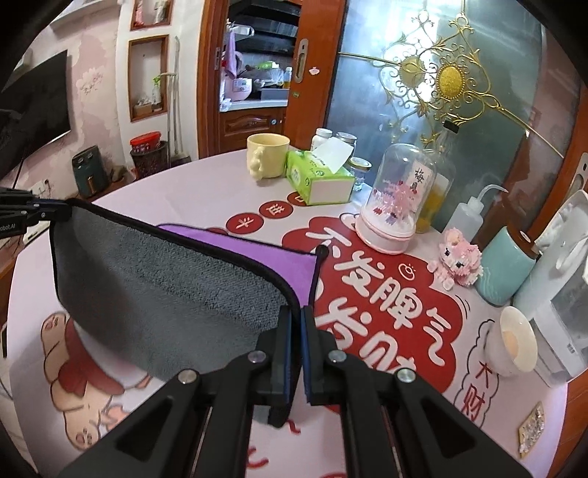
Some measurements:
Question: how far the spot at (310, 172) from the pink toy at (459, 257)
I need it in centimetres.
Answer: 30.0 centimetres

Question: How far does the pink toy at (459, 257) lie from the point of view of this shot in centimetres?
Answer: 28.9 centimetres

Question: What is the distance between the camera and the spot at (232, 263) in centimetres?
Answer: 13.9 centimetres

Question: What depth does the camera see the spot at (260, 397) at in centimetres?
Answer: 6.2 centimetres

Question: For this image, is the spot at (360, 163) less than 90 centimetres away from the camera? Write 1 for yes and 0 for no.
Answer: 1

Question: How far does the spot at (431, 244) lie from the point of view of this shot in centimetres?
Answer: 39.9 centimetres

